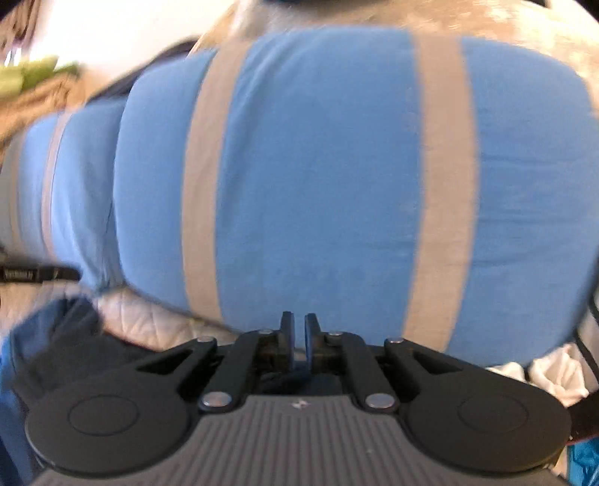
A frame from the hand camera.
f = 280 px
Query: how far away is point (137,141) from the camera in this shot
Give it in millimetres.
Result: about 258mm
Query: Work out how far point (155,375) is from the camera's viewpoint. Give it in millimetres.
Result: about 61mm
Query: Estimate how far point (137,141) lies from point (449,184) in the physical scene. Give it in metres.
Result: about 0.312m
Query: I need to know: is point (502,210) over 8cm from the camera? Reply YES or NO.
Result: YES
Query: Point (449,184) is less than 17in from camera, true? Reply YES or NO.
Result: YES
